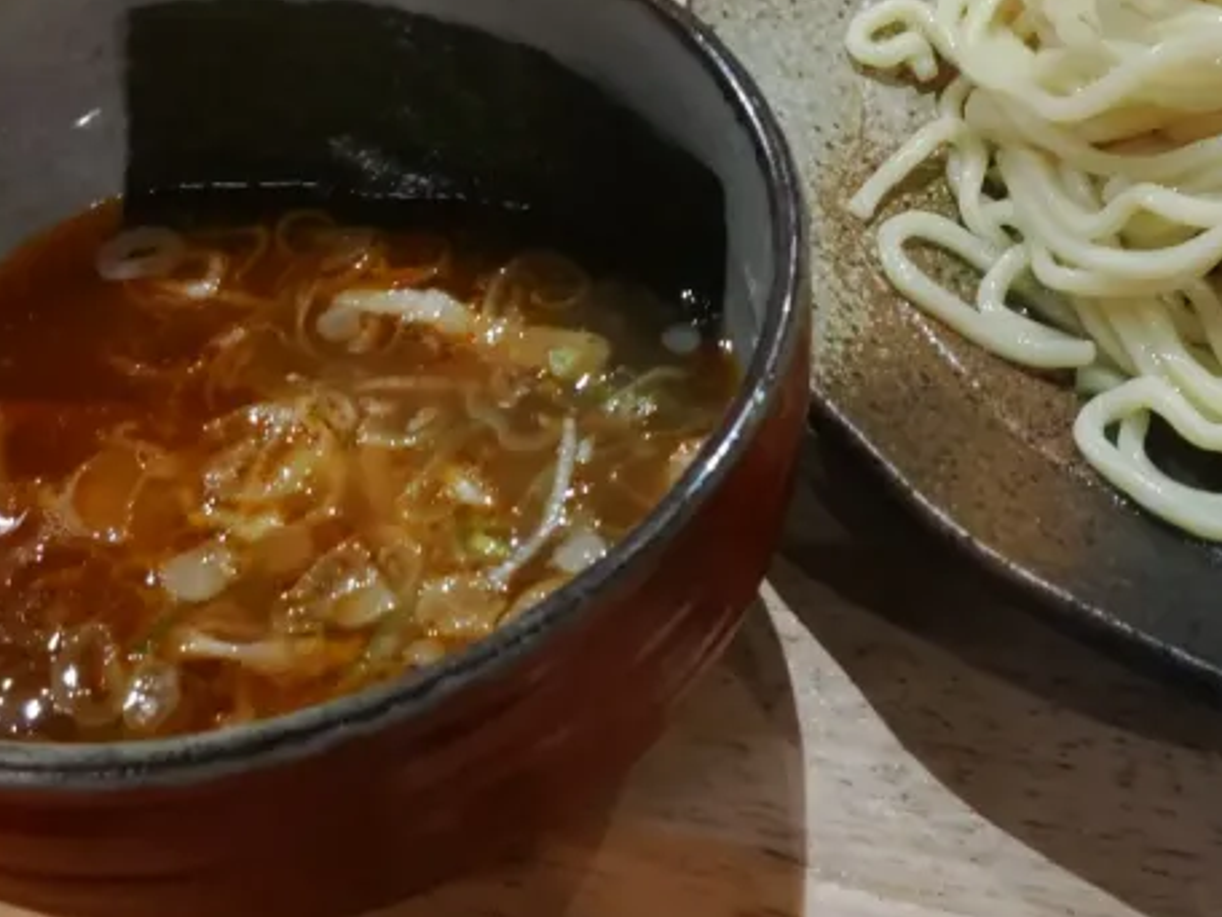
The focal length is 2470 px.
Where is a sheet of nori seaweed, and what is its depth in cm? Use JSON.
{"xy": [403, 138], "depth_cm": 34.2}
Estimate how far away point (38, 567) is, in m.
0.302
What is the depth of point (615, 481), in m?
0.313
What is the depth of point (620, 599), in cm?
26.0
